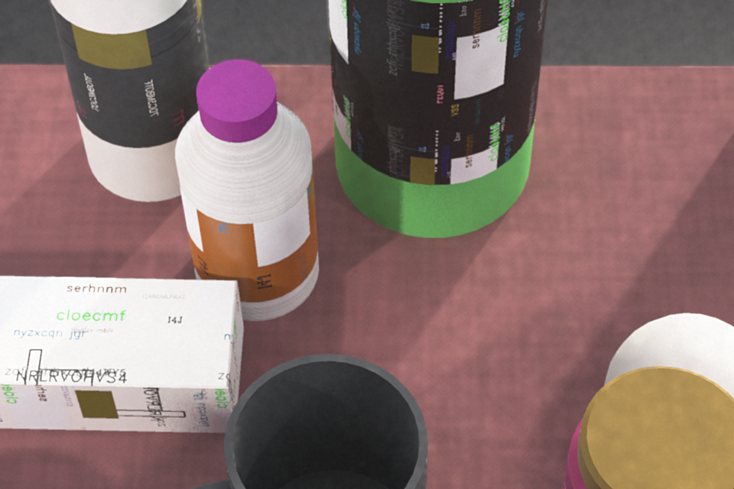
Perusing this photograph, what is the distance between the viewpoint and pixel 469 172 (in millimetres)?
745

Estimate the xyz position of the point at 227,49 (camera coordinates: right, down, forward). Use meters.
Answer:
(-0.138, -0.193, 1.758)

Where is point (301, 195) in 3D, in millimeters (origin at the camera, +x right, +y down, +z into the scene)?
(-26, -19, 705)

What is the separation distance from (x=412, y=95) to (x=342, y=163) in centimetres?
9.0

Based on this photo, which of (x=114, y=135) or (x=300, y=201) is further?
(x=114, y=135)

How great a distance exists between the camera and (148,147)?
76.2cm

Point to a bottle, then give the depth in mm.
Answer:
(249, 190), 686 mm

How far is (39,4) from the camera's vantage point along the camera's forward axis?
1.79 m

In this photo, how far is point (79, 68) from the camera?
0.73 meters

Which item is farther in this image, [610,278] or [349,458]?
[610,278]

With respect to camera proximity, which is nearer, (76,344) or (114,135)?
(76,344)

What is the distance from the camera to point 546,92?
0.83m

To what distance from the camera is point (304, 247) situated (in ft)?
2.41

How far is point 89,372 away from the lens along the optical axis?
2.305ft

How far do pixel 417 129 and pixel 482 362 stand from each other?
104 mm

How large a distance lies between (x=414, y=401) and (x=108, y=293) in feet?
0.51

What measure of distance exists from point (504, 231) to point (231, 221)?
14.3 cm

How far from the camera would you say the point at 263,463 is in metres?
0.68
